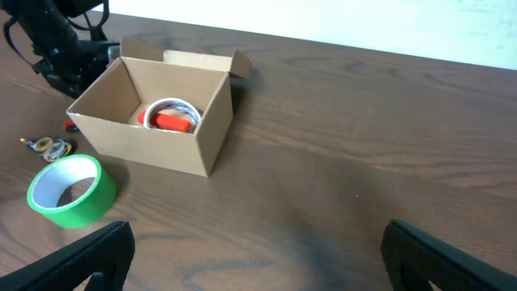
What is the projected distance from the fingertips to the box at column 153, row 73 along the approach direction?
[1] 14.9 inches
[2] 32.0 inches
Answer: [1]
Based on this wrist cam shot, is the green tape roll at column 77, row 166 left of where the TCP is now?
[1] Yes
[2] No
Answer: [1]
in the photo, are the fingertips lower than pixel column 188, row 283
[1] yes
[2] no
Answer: [2]
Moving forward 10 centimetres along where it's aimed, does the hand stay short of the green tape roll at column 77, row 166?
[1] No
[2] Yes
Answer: [2]
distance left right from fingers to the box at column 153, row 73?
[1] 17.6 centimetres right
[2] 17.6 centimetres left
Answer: [2]
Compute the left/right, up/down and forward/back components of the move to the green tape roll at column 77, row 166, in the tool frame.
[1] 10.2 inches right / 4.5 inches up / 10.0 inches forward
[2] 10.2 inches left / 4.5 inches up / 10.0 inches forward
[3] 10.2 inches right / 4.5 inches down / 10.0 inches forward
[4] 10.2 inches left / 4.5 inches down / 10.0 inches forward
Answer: [4]
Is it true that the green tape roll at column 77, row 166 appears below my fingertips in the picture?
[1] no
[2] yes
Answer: [1]
